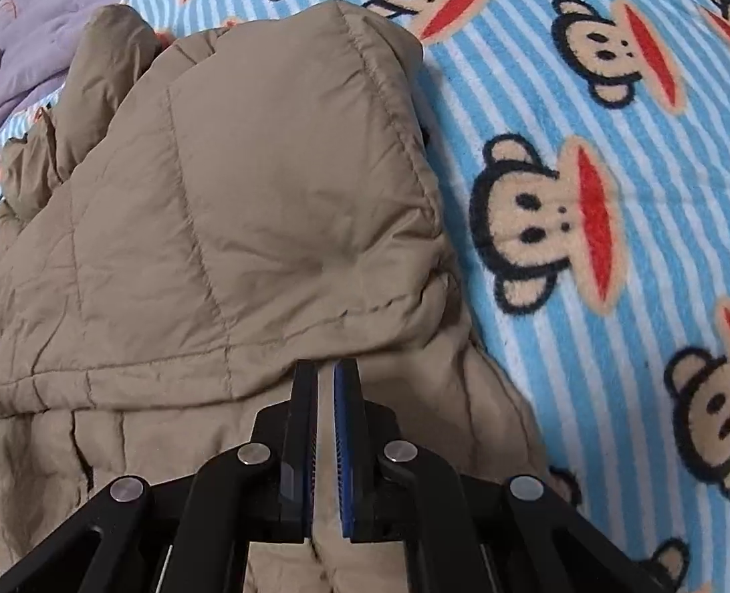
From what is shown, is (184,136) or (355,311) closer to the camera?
(355,311)

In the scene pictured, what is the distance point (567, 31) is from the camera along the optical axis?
169 mm

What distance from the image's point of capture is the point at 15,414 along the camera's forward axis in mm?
255

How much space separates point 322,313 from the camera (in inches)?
6.11

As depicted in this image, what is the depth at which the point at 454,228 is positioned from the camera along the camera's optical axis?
0.175 m

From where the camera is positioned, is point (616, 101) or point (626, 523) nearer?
point (626, 523)

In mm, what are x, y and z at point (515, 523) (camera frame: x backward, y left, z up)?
(-57, -25, -37)

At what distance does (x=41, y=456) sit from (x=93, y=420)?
3.84 inches

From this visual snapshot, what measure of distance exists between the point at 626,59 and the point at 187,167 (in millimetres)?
231

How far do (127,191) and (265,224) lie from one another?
0.089m

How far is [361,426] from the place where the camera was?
84 mm

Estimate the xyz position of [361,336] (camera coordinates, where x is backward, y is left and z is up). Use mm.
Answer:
(-148, 1, -14)

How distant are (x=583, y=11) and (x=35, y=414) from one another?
0.471 meters

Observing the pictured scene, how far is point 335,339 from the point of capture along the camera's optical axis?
152 mm

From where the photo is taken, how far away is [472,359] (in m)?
0.150

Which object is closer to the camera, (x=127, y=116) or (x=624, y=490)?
(x=624, y=490)

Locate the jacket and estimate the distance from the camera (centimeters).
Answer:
[212,228], 16.4 centimeters

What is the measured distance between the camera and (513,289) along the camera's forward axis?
0.165m
